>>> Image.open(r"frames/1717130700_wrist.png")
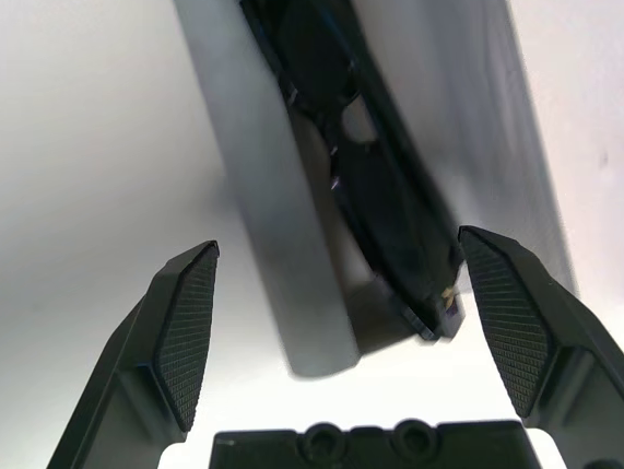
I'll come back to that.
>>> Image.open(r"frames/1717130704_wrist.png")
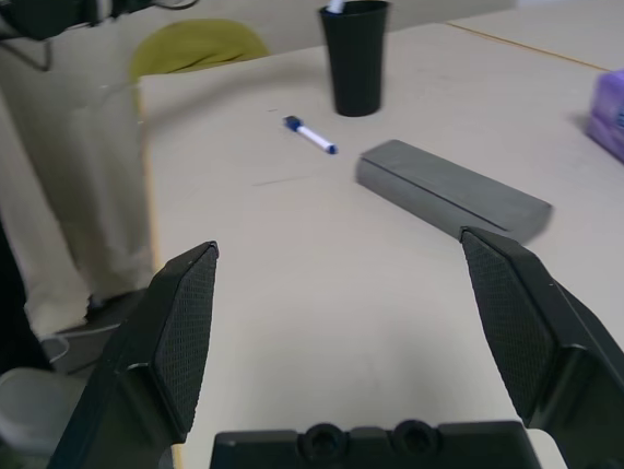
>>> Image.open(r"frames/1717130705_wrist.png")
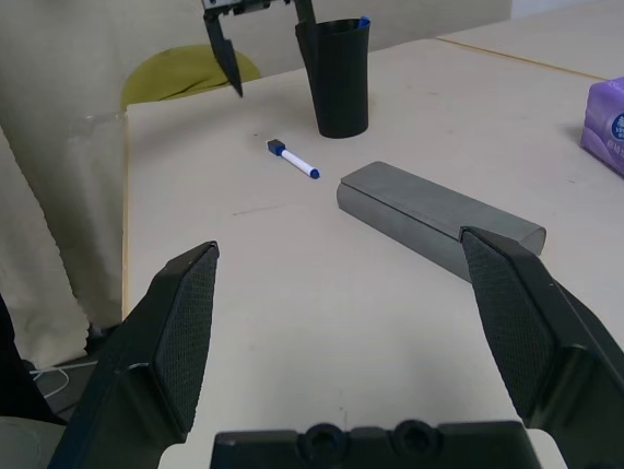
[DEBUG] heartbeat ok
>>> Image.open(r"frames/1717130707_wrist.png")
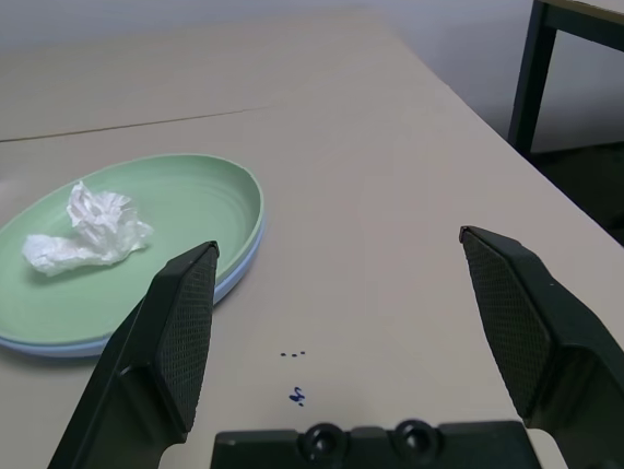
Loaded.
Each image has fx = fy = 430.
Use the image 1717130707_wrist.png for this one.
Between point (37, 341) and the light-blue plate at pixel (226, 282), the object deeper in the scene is the light-blue plate at pixel (226, 282).
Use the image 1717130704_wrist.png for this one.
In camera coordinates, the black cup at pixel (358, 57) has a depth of 48.0cm.
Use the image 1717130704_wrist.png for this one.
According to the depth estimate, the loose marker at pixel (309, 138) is 48.6cm from the camera.
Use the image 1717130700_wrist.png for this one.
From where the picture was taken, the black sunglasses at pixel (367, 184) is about 11.7cm away.
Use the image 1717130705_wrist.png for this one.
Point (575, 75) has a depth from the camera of 56.7cm.
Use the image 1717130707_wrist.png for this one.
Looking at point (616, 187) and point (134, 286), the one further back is point (616, 187).
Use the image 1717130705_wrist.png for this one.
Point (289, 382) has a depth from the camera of 24.4cm.
